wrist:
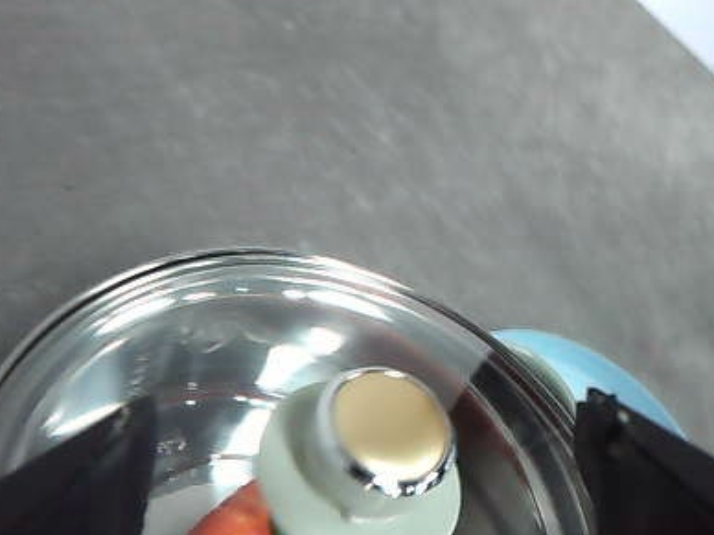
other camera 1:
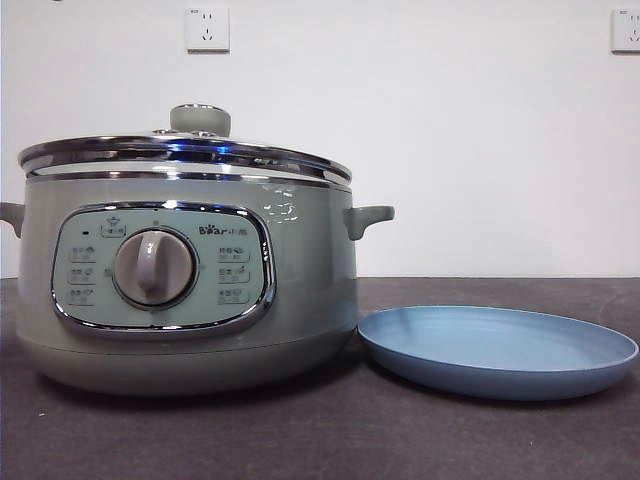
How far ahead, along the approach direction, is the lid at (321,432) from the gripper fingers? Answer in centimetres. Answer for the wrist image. 9.8
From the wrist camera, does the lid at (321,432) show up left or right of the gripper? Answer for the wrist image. left
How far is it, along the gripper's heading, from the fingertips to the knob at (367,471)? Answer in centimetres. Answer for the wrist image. 8.9
